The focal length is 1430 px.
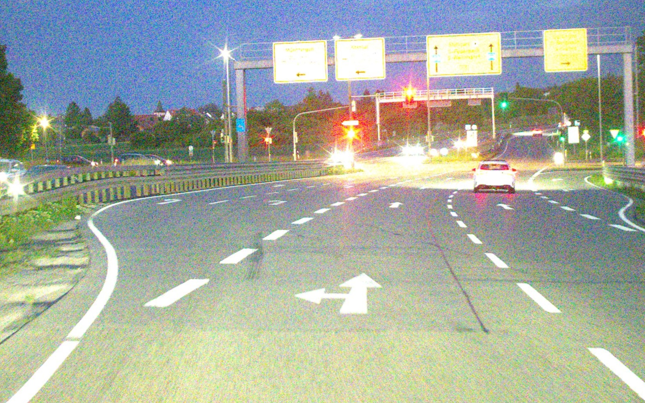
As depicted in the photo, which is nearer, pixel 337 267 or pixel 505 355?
pixel 505 355

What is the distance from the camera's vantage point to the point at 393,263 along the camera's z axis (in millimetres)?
20225

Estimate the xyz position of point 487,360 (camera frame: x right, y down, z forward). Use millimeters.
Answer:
(1229, 1180, 10710)

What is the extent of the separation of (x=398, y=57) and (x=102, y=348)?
68.5 metres

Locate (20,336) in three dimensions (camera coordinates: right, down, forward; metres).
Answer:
(-2.62, 1.17, 12.43)

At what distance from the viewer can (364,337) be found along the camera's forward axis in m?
12.1

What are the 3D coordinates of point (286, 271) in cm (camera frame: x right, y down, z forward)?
(-48, 92, 1896)

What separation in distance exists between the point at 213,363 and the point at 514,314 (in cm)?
430

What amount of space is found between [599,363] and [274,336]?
2.87 metres

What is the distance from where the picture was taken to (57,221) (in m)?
32.2

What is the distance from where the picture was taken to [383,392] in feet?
30.7

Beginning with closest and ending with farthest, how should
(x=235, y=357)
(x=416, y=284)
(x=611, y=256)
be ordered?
1. (x=235, y=357)
2. (x=416, y=284)
3. (x=611, y=256)

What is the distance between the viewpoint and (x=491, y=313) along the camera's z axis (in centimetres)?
1389

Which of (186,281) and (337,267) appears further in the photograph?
(337,267)

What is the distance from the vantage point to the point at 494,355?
11107 millimetres

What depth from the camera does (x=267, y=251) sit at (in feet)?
75.6

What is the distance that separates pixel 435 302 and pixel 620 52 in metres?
64.9

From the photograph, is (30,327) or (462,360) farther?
(30,327)

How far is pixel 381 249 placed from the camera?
2358 cm

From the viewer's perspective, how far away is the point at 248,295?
51.6 ft

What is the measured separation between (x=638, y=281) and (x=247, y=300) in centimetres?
548

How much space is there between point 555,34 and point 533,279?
6098 centimetres

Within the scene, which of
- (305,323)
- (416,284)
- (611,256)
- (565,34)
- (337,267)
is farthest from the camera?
(565,34)
